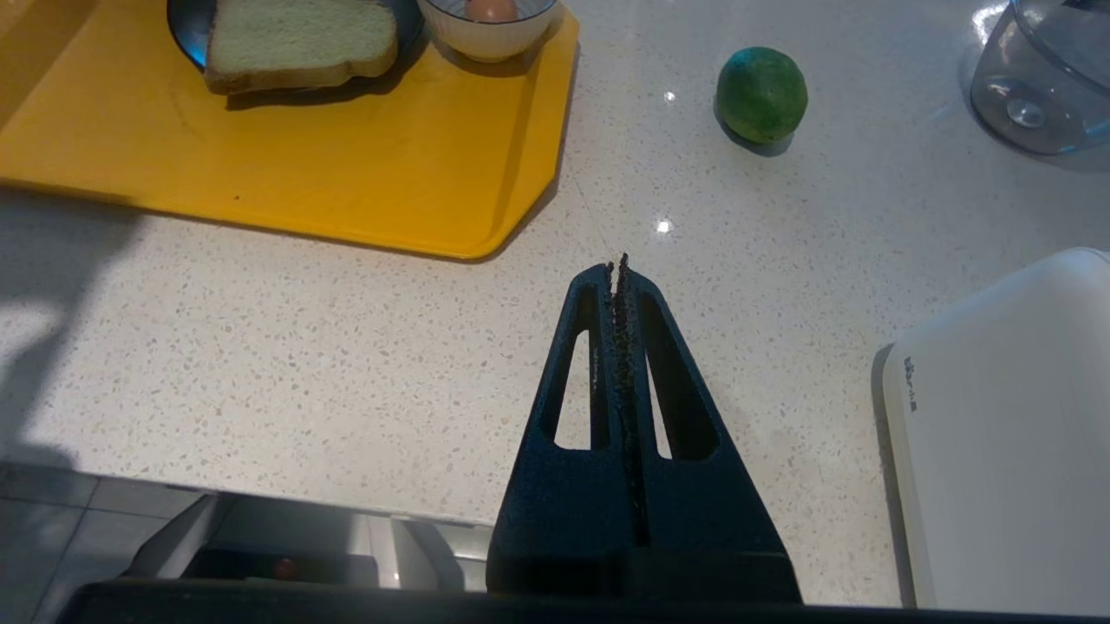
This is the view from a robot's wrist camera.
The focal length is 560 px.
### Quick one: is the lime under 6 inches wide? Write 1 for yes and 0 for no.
1

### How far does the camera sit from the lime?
16.4 inches.

